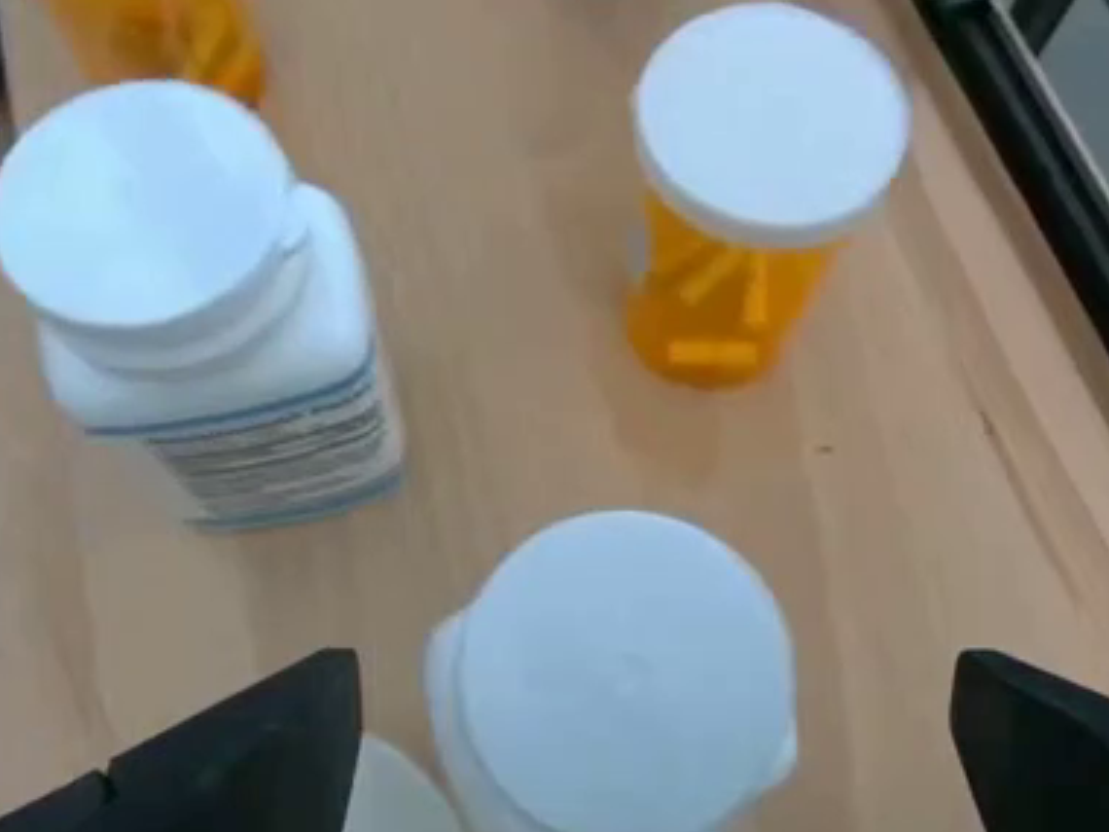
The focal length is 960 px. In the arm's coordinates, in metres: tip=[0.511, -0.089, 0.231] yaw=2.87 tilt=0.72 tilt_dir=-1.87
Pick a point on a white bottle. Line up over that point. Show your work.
White bottle: at (617, 693)
Spot straight below the gripper: (671, 685)
Error right in the picture ≈ -0.006 m
Error up in the picture ≈ -0.001 m
Picture right, in the arm's axes = (cos(yaw), sin(yaw)) = (cos(2.87), sin(2.87)) = (-0.963, 0.268)
Picture up, in the arm's axes = (-sin(yaw), cos(yaw)) = (-0.268, -0.963)
Move = error right * picture right + error up * picture up = -0.006 * (-0.963, 0.268) + (-0.001) * (-0.268, -0.963) = (0.006, -0.001) m
Goal = tip + move = (0.511, -0.089) + (0.006, -0.001) = (0.517, -0.090) m
Length of the move = sqrt(0.006^2 + (-0.001)^2) = 0.006 m
Already lined up (within 0.02 m)? 0.006 < 0.02, so yes
